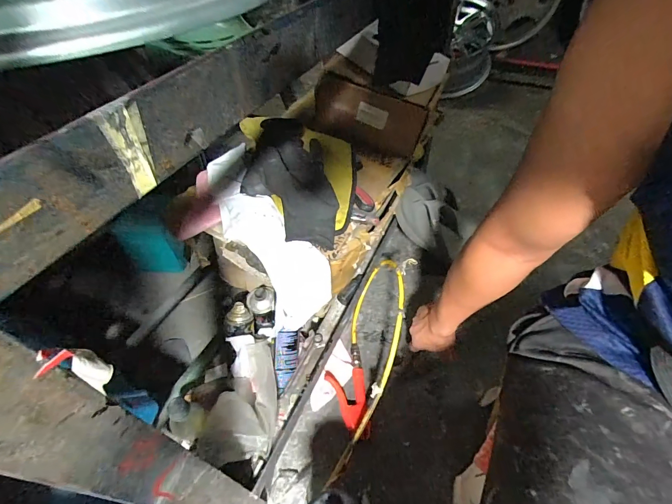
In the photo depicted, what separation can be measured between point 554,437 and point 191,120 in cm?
33.1

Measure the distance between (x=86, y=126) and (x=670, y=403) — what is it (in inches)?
16.48

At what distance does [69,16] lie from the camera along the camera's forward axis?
0.732 ft

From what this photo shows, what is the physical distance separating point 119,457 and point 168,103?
0.740 ft

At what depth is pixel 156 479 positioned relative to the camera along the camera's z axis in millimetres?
270

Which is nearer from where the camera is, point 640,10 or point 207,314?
point 640,10

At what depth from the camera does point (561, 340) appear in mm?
329

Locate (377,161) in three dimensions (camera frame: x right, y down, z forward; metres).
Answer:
(0.083, -0.183, 0.681)

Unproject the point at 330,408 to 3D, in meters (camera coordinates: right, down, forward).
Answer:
(-0.011, 0.318, 0.687)

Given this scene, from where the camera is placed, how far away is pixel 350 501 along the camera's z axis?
0.397 meters

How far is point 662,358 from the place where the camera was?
26.7 cm

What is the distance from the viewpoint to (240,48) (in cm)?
20.7

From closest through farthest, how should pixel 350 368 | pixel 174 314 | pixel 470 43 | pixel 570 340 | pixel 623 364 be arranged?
pixel 623 364 → pixel 570 340 → pixel 350 368 → pixel 174 314 → pixel 470 43

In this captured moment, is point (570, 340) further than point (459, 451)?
No

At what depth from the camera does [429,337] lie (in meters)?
0.619

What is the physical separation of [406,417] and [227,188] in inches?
21.71

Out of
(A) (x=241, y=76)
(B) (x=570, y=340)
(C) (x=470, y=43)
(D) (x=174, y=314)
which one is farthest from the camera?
(C) (x=470, y=43)

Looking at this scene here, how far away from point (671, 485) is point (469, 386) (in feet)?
1.716

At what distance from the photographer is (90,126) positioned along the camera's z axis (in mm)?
145

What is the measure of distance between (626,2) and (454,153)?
1.220m

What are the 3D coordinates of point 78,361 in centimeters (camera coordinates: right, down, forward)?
(-13.1, 5.6, 17.2)

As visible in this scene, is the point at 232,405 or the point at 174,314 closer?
the point at 232,405

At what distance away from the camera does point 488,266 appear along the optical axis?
0.420 meters
